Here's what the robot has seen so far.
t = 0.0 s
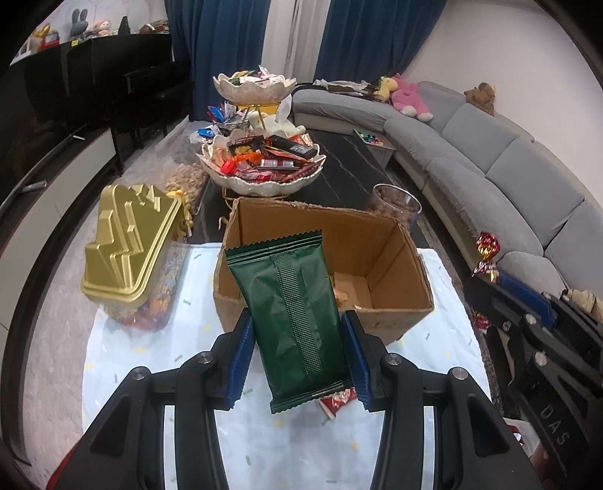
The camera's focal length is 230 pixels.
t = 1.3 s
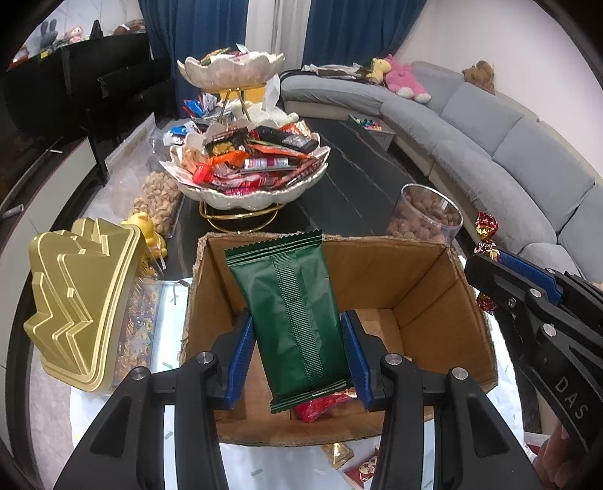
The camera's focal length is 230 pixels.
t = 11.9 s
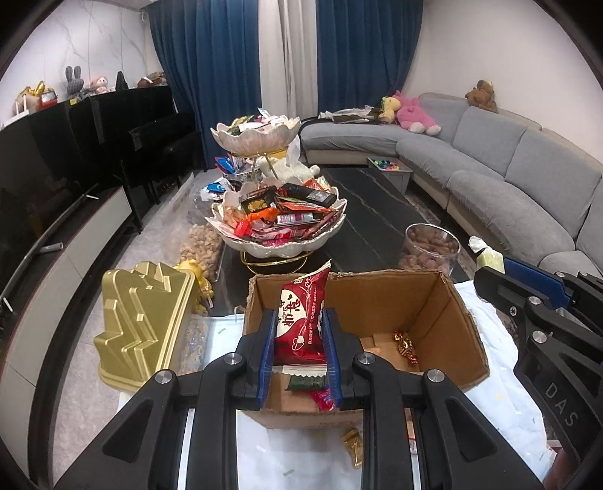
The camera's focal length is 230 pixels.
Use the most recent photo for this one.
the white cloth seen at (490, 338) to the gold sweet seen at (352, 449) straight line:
31.8 centimeters
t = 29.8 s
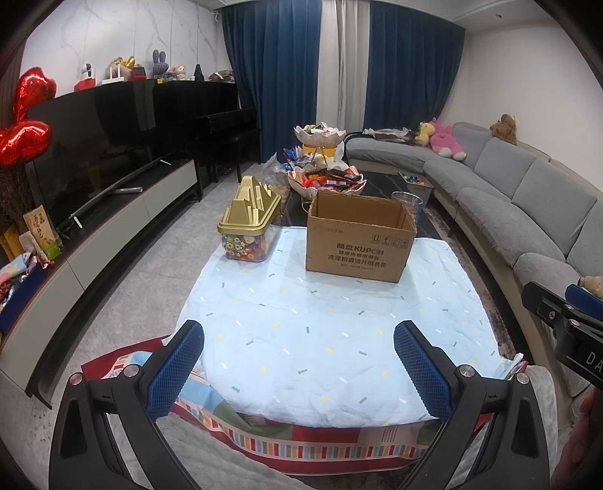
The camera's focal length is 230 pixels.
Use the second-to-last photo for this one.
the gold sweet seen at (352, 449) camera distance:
21.3 centimeters
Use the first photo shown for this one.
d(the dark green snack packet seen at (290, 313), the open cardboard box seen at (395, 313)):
14.9 centimeters
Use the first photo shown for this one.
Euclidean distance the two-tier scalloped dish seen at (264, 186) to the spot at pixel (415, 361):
40.9 centimeters
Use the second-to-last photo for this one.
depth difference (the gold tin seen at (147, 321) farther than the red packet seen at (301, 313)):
11.8 centimeters
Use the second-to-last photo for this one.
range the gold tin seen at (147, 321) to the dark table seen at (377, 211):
63.9 centimeters
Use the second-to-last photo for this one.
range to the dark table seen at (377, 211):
66.2 centimeters
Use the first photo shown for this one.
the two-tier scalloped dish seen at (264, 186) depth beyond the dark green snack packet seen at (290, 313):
29.3 centimeters
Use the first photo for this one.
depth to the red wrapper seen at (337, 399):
26.5 centimeters
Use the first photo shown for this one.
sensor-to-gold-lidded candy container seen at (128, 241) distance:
24.3 centimeters
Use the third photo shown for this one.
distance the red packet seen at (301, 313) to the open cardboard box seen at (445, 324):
22.9 centimeters
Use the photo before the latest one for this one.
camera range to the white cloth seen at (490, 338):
30.4 centimeters
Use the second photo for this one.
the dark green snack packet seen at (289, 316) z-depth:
11.4 centimeters
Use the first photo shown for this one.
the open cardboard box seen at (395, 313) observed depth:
21.7 centimeters
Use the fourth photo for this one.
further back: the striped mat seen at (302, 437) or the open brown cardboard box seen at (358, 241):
The open brown cardboard box
